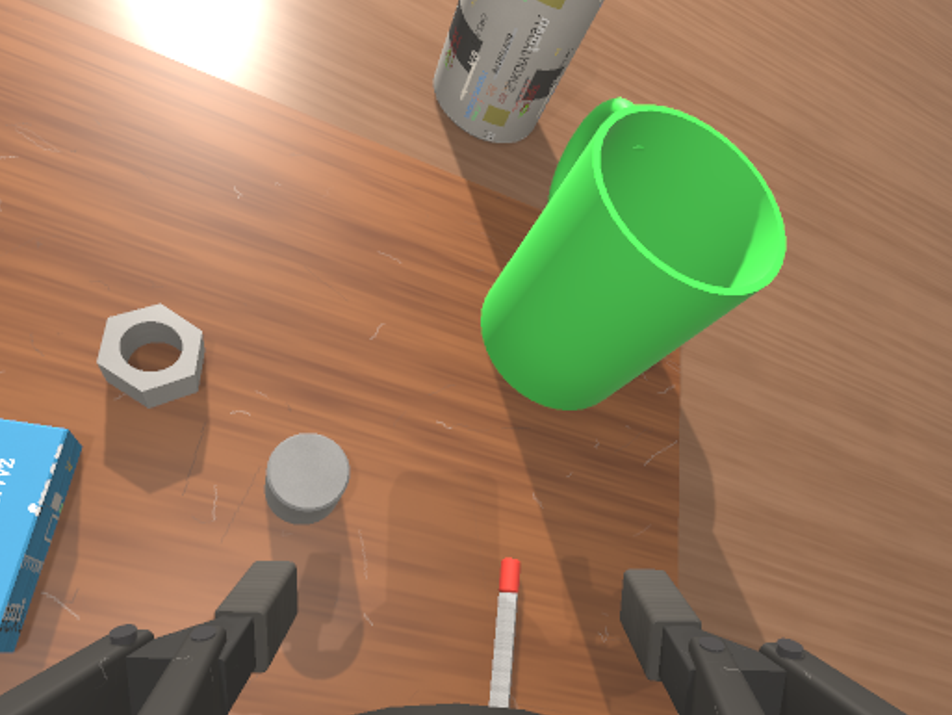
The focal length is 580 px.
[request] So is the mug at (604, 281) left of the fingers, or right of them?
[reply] Right.
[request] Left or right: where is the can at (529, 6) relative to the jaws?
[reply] Right.
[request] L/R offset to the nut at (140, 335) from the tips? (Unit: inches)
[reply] Left by 4.9 in.
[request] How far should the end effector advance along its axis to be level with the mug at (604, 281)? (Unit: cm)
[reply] ~7.9 cm.
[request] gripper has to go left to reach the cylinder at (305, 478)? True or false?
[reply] True.
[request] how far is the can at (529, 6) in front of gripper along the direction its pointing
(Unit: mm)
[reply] ~166 mm.
